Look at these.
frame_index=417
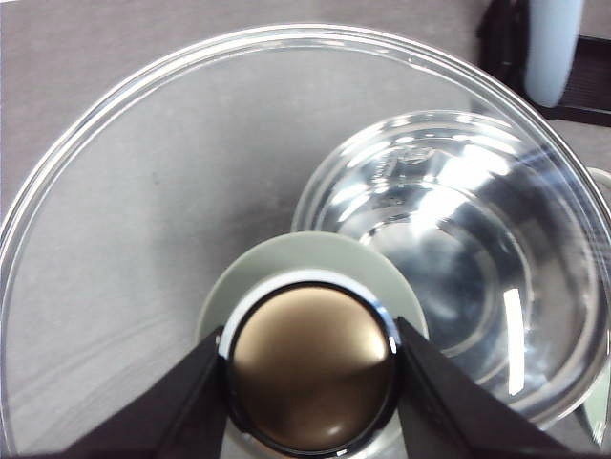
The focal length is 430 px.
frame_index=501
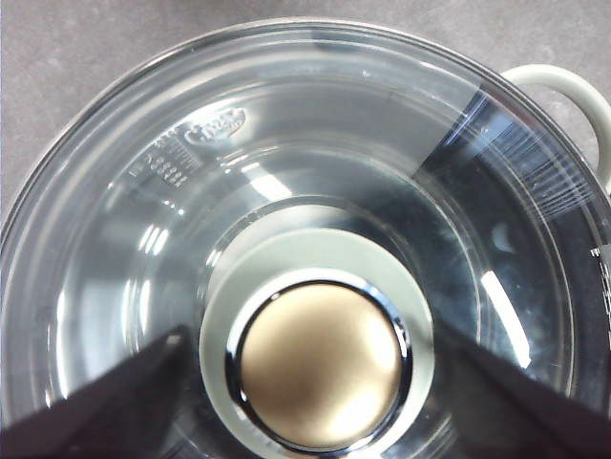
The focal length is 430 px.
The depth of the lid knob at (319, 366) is 10.4 cm.
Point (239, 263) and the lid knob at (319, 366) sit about 4.0 cm from each other.
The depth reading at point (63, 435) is 7.3 cm.
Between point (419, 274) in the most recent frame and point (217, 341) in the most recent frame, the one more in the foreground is point (217, 341) in the most recent frame.
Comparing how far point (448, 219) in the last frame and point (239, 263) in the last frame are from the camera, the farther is point (448, 219) in the last frame.
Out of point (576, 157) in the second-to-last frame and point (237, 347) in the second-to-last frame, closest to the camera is point (237, 347) in the second-to-last frame.
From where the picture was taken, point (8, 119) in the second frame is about 31.1 cm away.
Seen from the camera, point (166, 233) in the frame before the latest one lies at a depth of 45.8 cm.
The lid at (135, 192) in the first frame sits 47.3 cm from the camera.
